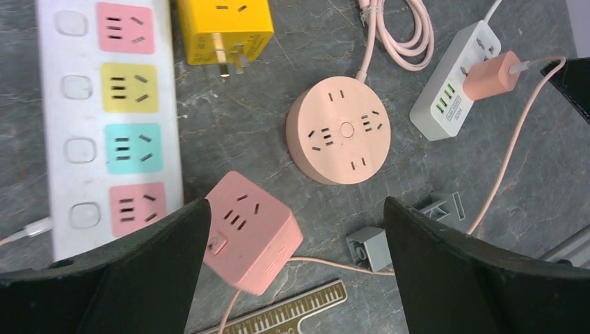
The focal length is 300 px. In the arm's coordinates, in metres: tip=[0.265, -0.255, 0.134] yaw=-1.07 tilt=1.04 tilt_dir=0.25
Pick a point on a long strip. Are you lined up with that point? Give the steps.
Long strip: pixel (49, 118)
Going straight down, the gripper lands at: (263, 204)
Error right in the picture ≈ -0.129 m
Error up in the picture ≈ 0.054 m
Picture right, in the arm's axes = (cos(yaw), sin(yaw)) = (cos(-1.07), sin(-1.07)) = (0.480, -0.877)
Picture up, in the arm's axes = (-sin(yaw), cos(yaw)) = (0.877, 0.480)
Move = error right * picture right + error up * picture up = -0.129 * (0.480, -0.877) + 0.054 * (0.877, 0.480) = (-0.015, 0.139) m
New position = tip + move = (0.265, -0.255) + (-0.015, 0.139) = (0.250, -0.116) m
Length of the move = sqrt((-0.015)^2 + 0.139^2) = 0.140 m
Lined up (within 0.02 m)? 0.140 >= 0.02, so no
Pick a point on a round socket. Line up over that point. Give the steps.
Round socket: pixel (339, 129)
Going straight down, the gripper lands at: (263, 204)
Error right in the picture ≈ 0.083 m
Error up in the picture ≈ 0.065 m
Picture right, in the arm's axes = (cos(yaw), sin(yaw)) = (cos(-1.07), sin(-1.07)) = (0.480, -0.877)
Picture up, in the arm's axes = (-sin(yaw), cos(yaw)) = (0.877, 0.480)
Move = error right * picture right + error up * picture up = 0.083 * (0.480, -0.877) + 0.065 * (0.877, 0.480) = (0.097, -0.042) m
New position = tip + move = (0.265, -0.255) + (0.097, -0.042) = (0.362, -0.297) m
Length of the move = sqrt(0.097^2 + (-0.042)^2) = 0.106 m
Lined up to begin with (within 0.02 m)? 0.106 >= 0.02, so no
